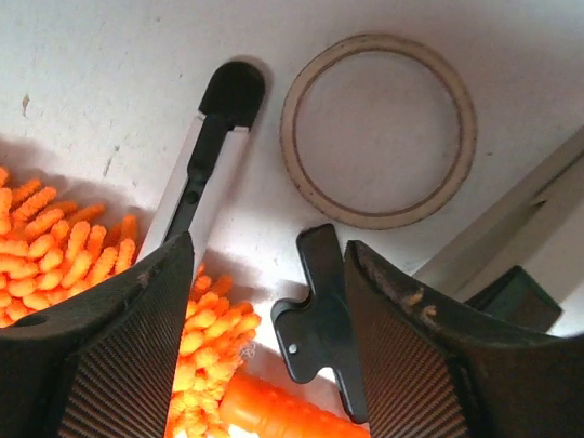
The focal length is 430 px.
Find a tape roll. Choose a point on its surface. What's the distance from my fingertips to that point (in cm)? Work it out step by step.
Where the fingertips would meet: at (269, 247), depth ≈ 14.9 cm
Tape roll: at (362, 43), depth ≈ 20.5 cm
Ahead = object depth - fingertip depth = 20.5 - 14.9 = 5.6 cm
Right of the fingertips ≈ 4.4 cm
Down from the fingertips ≈ -9.1 cm
Total distance = √(ahead² + right² + down²) = √(5.6² + 4.4² + (-9.1)²) = 11.6 cm
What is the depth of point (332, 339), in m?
0.208
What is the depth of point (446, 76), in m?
0.202
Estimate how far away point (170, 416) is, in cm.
19.3
